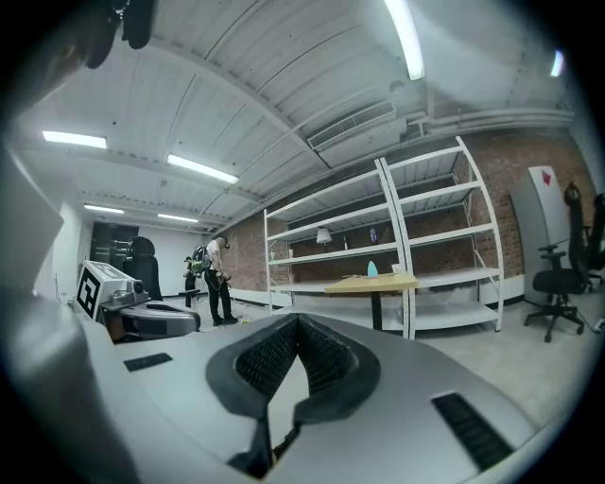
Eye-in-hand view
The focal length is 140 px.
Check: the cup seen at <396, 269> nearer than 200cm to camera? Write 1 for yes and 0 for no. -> 1
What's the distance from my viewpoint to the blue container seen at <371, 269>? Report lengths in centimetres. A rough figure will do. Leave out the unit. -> 110
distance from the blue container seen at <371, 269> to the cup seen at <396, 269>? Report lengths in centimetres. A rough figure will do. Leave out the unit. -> 20
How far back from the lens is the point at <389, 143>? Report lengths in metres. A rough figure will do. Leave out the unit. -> 1.71
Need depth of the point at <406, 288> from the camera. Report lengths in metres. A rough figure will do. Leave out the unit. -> 0.69
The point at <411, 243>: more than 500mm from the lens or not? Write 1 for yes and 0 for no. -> 1
